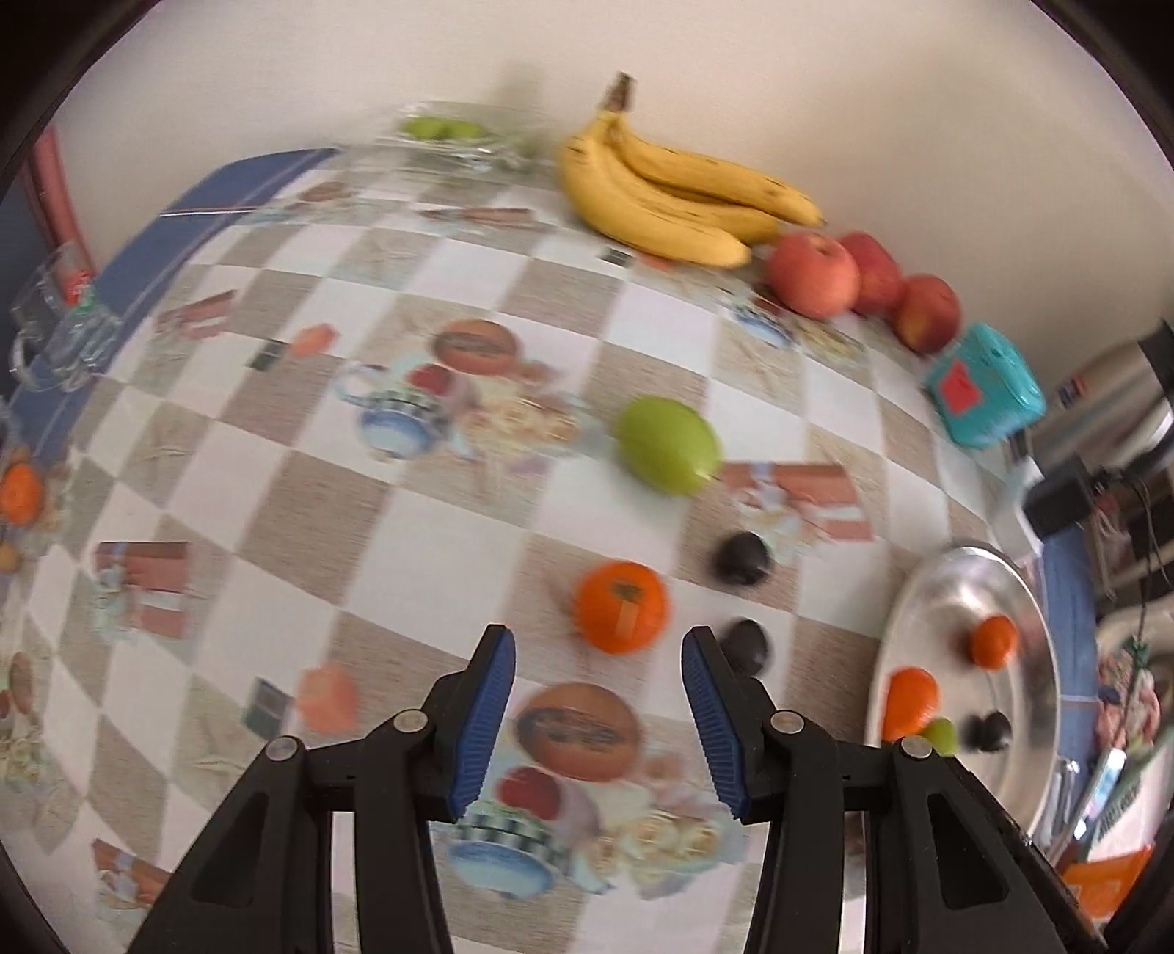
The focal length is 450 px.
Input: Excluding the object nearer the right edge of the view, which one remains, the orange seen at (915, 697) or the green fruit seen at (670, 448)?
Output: the green fruit
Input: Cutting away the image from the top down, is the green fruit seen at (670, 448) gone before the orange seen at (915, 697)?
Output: yes
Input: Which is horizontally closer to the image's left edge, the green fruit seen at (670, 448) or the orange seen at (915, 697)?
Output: the green fruit
